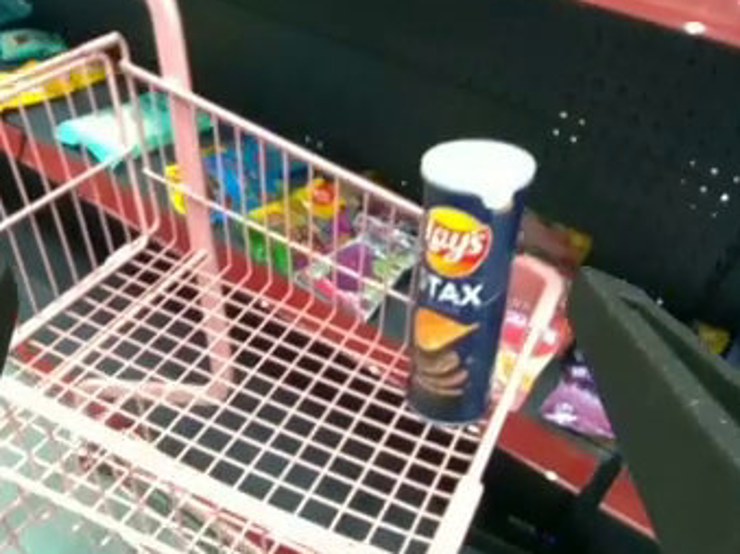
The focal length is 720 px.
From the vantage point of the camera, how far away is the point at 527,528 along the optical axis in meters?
1.052

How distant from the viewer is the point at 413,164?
39.16 inches

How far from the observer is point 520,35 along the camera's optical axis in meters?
0.856

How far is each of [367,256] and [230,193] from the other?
20.6 centimetres

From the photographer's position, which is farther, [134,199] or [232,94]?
[232,94]

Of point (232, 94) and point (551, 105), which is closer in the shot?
point (551, 105)

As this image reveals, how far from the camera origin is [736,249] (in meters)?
0.861

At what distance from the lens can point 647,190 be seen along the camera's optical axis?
2.874 ft

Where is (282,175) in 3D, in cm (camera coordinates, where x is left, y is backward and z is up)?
(11.9, -96.7, 13.7)

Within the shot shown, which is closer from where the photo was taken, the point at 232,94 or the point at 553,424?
the point at 553,424

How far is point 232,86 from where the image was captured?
1.074 meters

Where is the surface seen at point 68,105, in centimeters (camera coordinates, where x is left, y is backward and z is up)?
(45.6, -104.0, 26.3)

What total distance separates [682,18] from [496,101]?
1.310 feet

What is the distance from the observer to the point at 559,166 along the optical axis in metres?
0.908

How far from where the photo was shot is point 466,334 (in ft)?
1.665

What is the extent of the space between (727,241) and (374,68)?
45.8 centimetres

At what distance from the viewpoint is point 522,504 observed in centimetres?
107.0

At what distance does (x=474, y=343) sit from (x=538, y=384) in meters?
0.272

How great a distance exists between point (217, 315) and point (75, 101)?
1.703 feet

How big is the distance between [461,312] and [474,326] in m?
0.015

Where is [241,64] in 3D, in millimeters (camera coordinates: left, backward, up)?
(190, -1047, 312)
